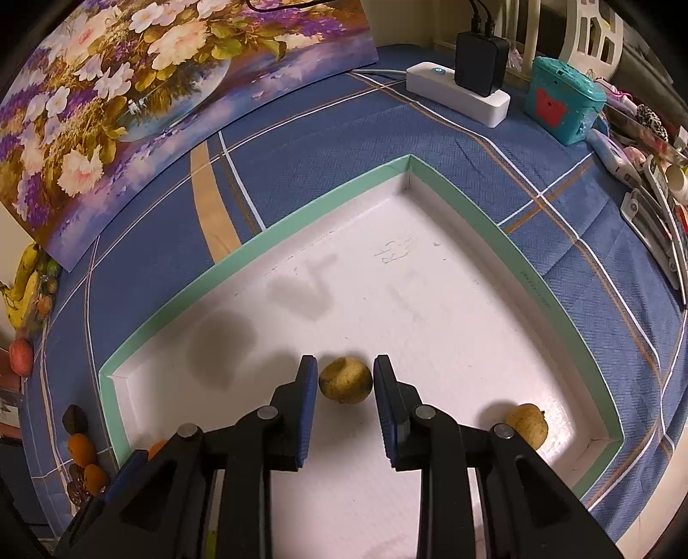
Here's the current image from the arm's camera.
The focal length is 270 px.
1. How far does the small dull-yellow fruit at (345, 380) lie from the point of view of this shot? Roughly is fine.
Approximately 11 cm.
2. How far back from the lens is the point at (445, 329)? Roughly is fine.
Approximately 14 cm.
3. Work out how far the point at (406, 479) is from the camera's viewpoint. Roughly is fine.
Approximately 11 cm.
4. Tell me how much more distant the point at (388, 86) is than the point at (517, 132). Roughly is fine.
Approximately 6 cm.
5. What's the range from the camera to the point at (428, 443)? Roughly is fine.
Approximately 7 cm.
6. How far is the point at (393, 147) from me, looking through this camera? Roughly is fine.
Approximately 19 cm.
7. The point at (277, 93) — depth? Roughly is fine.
Approximately 26 cm.
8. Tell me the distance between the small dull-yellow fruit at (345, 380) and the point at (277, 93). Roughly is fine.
Approximately 35 cm.
